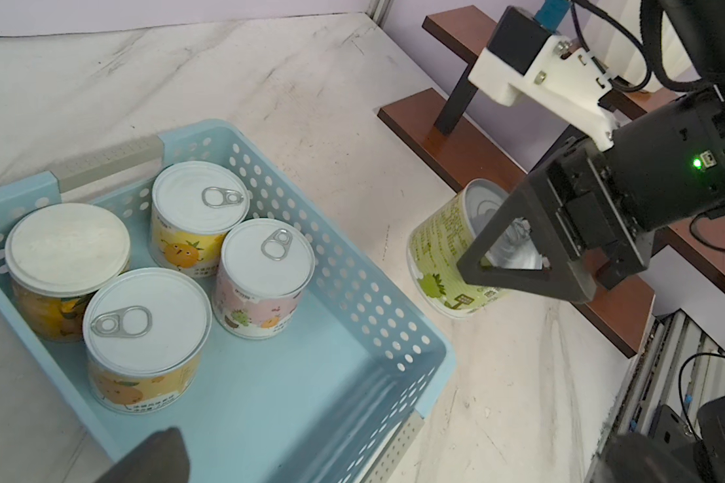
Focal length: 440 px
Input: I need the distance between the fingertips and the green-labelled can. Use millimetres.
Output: 208
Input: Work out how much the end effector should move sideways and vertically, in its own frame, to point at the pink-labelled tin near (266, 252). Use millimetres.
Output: 112 left and 109 down
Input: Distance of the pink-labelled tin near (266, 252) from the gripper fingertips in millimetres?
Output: 294
